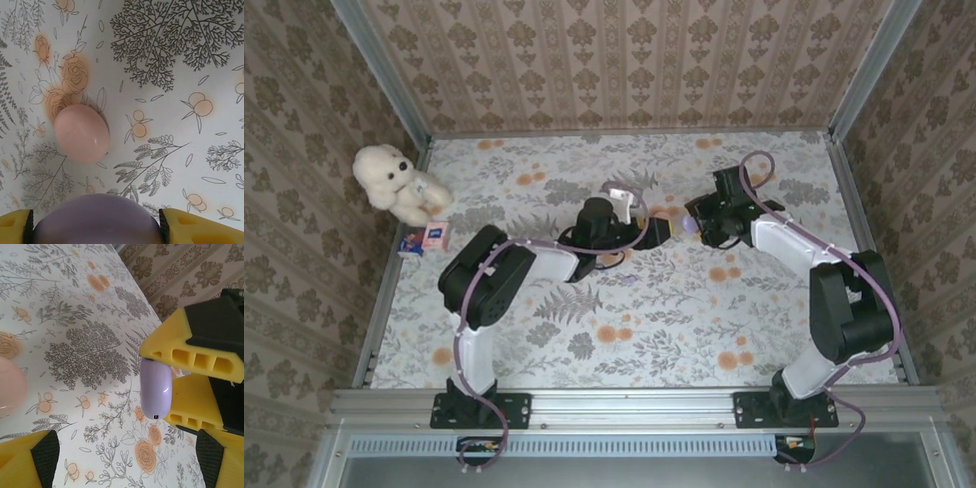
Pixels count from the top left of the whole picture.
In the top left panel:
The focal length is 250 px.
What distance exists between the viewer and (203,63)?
0.468 feet

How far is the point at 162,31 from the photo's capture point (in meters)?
0.15

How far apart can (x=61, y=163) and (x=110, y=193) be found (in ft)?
0.20

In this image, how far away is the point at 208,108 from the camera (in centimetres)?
14.9

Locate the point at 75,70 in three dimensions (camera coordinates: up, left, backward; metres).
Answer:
(0.040, 0.037, -0.194)

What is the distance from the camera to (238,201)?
0.16 metres

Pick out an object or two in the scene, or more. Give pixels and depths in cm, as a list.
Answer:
- pink case [81,132]: 18.4 cm
- round lilac charging case [97,238]: 7.3 cm

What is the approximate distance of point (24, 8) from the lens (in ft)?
0.66

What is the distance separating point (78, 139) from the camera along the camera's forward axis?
0.19m

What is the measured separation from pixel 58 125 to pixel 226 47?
12.9 cm

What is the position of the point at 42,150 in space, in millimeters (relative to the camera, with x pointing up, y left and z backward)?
(-30, 85, -258)

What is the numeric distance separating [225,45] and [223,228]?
93 mm

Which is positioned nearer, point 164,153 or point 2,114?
point 164,153

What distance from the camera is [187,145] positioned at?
0.17 meters

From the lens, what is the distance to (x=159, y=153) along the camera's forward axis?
17.9 centimetres

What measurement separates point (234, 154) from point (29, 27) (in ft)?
0.59

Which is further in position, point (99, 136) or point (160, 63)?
point (99, 136)

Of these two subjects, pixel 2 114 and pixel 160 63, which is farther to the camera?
pixel 2 114
